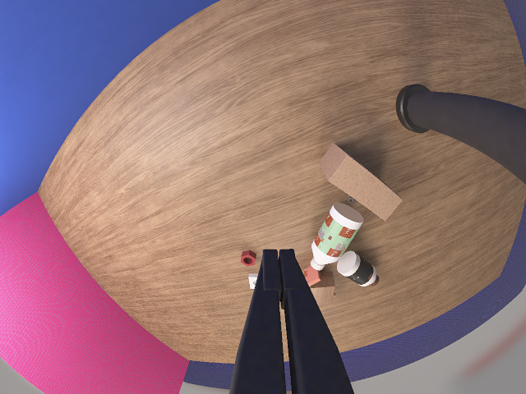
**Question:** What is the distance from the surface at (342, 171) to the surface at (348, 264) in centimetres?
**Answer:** 23 centimetres

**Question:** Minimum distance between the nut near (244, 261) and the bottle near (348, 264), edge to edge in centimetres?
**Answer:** 18 centimetres

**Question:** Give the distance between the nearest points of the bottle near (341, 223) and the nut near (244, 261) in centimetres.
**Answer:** 12 centimetres

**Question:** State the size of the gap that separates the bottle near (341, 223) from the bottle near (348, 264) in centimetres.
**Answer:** 3 centimetres

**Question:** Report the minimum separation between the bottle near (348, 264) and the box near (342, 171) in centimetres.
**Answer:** 12 centimetres

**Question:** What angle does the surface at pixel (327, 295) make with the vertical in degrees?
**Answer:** 90°

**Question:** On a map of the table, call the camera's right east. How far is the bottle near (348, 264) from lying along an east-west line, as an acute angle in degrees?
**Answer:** 36°

